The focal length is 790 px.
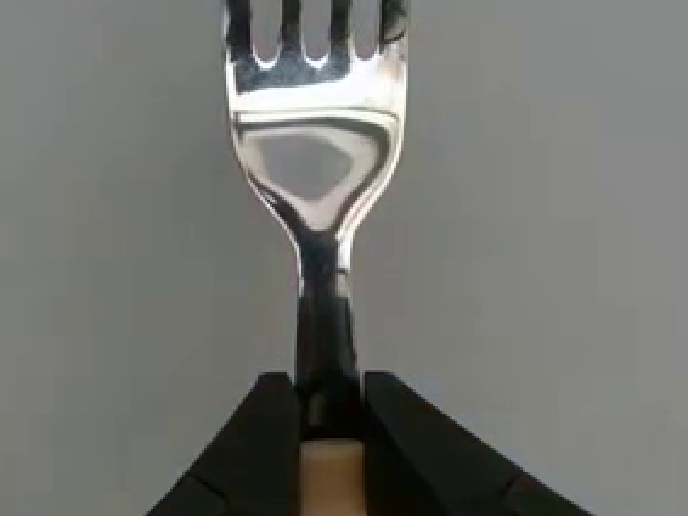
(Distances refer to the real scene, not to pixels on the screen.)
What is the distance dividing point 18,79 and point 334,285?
0.064 m

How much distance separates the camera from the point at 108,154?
0.127m

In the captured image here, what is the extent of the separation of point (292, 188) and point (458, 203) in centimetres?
5.3

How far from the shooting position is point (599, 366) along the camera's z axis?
15.7cm

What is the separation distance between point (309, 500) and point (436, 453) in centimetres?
1.8

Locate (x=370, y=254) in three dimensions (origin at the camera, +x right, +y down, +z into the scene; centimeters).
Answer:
(0.4, -0.1, 14.1)

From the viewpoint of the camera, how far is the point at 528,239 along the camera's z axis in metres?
0.147

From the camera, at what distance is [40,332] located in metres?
0.132

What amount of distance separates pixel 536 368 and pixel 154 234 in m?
0.076

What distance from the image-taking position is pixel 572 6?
0.452ft

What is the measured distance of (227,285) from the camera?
13.7cm

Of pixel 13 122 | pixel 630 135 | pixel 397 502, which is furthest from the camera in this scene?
pixel 630 135

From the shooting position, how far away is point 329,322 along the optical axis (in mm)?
97

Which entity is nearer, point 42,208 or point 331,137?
point 331,137

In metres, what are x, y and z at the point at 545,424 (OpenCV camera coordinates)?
(0.039, 0.032, 0.157)

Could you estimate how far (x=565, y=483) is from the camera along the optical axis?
162 millimetres

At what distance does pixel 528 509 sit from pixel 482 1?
0.300ft

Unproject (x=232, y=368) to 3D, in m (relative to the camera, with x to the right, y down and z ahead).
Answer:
(-0.020, 0.020, 0.141)

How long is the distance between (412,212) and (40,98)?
0.066 metres

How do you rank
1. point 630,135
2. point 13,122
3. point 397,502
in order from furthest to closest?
point 630,135 → point 13,122 → point 397,502

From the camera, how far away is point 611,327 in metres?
0.155

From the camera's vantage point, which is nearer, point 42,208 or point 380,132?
point 380,132

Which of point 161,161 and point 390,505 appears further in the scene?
point 161,161
